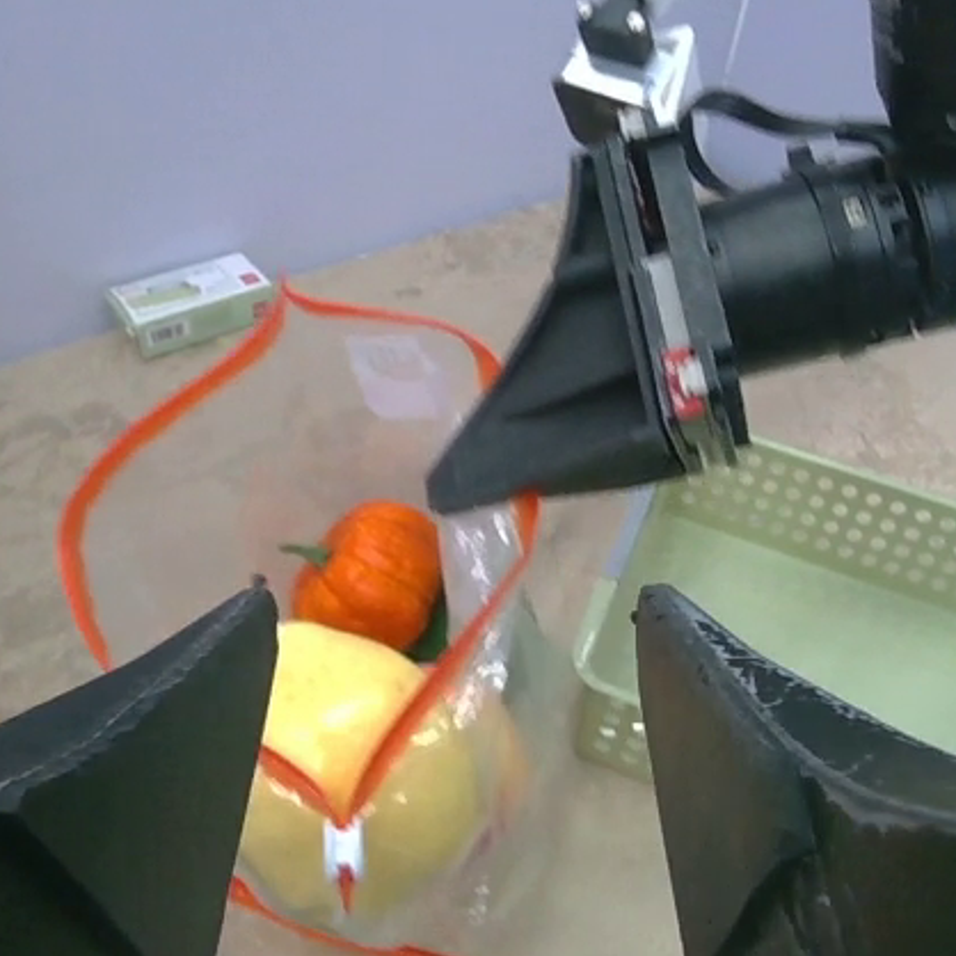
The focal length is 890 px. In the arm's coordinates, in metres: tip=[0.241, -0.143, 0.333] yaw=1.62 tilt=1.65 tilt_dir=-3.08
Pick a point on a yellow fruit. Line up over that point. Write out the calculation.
Yellow fruit: at (341, 687)
Where the gripper would land: below the picture
Gap right in the picture: about -0.029 m
Gap up in the picture: about 0.058 m
Picture right, in the arm's axes = (cos(yaw), sin(yaw)) = (cos(1.62), sin(1.62)) = (-0.049, 0.999)
Picture up, in the arm's axes = (-sin(yaw), cos(yaw)) = (-0.999, -0.049)
Move = gap right * picture right + gap up * picture up = -0.029 * (-0.049, 0.999) + 0.058 * (-0.999, -0.049) = (-0.057, -0.032) m
Goal = tip + move = (0.241, -0.143) + (-0.057, -0.032) = (0.184, -0.175) m
Length of the move = sqrt((-0.057)^2 + (-0.032)^2) = 0.065 m
Lined up to begin with (within 0.02 m)? 0.065 >= 0.02, so no
